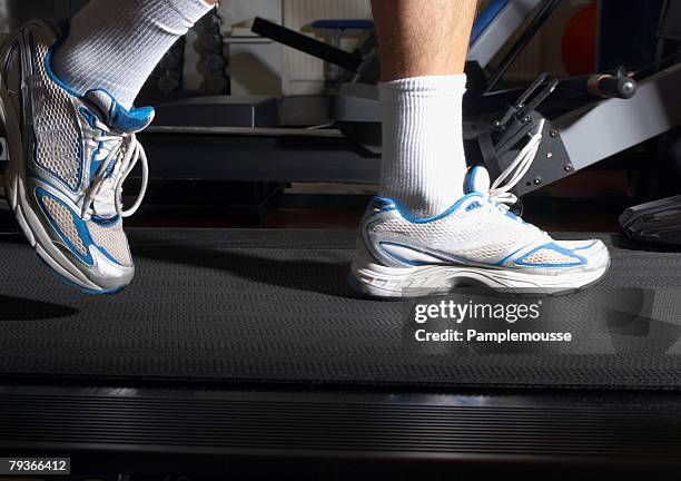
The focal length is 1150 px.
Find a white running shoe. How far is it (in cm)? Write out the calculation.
Location: (471, 245)
Opposite edges: (357, 247), (604, 245)
Span in pixels = √((604 − 357)² + (247 − 245)²) = 247 px
True span ≈ 29.2 cm
Depth = focal length × true span ÷ span in pixels = 1150 × 29.2 ÷ 247 = 136.0 cm
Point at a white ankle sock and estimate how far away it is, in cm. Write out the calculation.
Location: (423, 143)
Opposite edges: (421, 216), (424, 77)
Span in pixels = √((424 − 421)² + (216 − 77)²) = 139 px
True span ≈ 16.1 cm
Depth = focal length × true span ÷ span in pixels = 1150 × 16.1 ÷ 139 = 133.2 cm
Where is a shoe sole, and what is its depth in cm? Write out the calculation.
Location: (463, 280)
Opposite edges: (349, 280), (599, 280)
Span in pixels = 599 − 349 = 250 px
True span ≈ 29.5 cm
Depth = focal length × true span ÷ span in pixels = 1150 × 29.5 ÷ 250 = 135.7 cm
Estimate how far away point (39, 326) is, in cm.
124.5
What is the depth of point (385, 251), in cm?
134.6
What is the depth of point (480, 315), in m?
1.29
